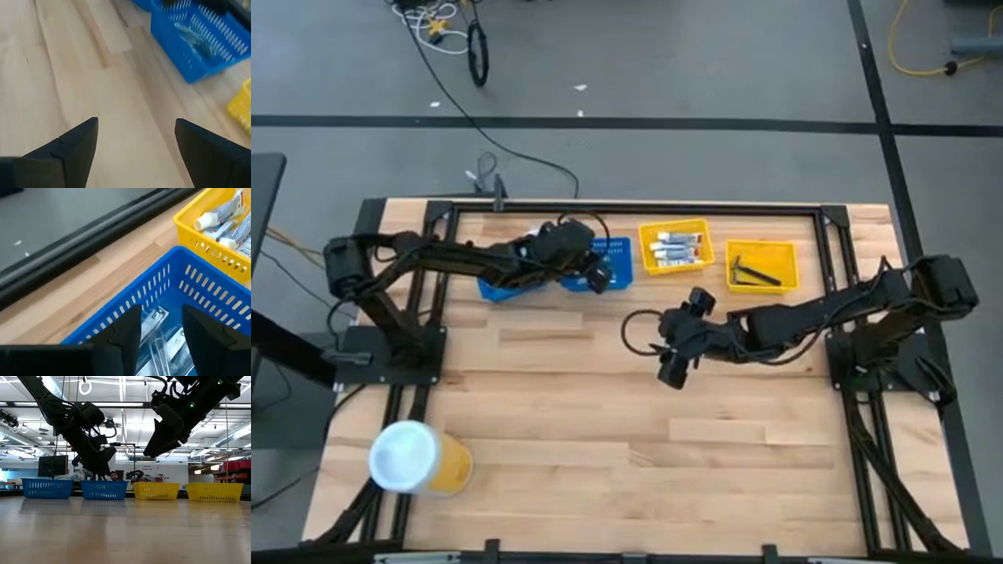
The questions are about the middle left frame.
In this picture, how far from the camera is the yellow tray near (224, 264)? [inches] Digits only.
Answer:
7.2
Do you need to move left to be aligned with the yellow tray near (224, 264)?
Answer:
No.
